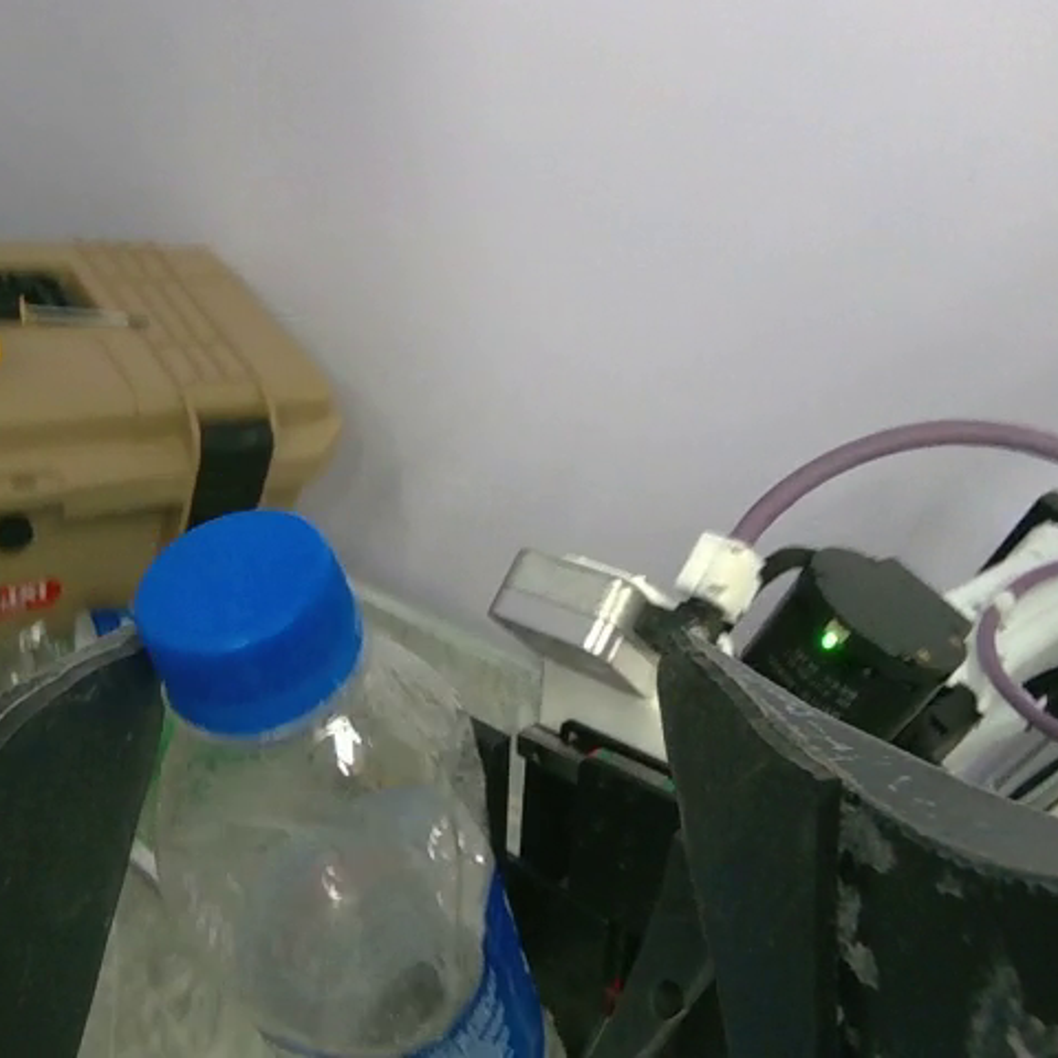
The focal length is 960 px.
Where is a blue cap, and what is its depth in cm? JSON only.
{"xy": [247, 616], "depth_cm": 12.7}
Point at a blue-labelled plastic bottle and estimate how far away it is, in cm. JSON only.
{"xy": [331, 887], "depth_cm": 15.0}
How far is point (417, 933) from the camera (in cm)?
16.1
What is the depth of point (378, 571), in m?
0.88
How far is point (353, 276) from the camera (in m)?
0.74
